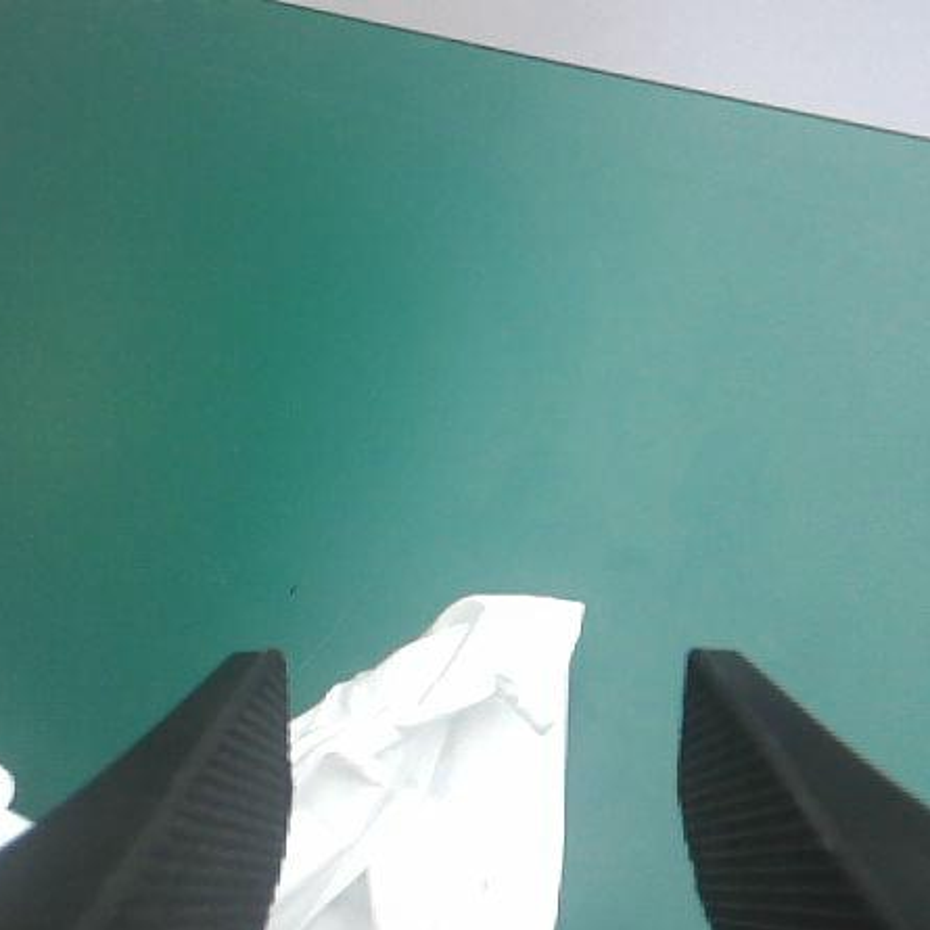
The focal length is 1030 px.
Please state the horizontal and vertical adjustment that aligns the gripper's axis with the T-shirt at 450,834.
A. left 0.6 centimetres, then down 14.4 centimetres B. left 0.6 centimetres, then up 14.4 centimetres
A. left 0.6 centimetres, then down 14.4 centimetres
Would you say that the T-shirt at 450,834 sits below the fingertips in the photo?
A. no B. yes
B. yes
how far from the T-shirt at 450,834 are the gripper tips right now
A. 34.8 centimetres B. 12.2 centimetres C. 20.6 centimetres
C. 20.6 centimetres
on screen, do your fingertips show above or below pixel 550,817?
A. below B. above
B. above
